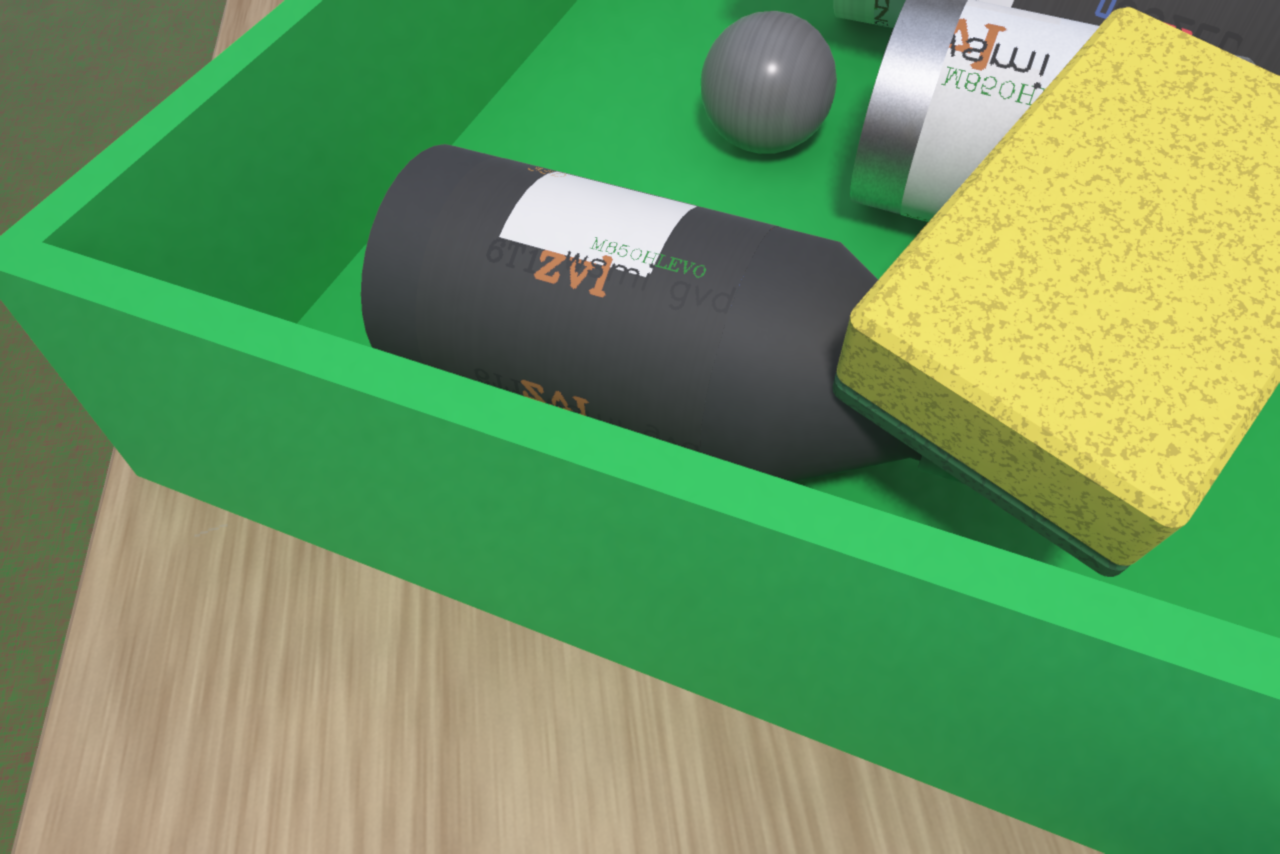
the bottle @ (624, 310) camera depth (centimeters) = 20.7
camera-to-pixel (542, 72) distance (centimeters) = 35.5
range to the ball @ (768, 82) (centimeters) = 28.9
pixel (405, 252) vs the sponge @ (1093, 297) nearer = sponge @ (1093, 297)
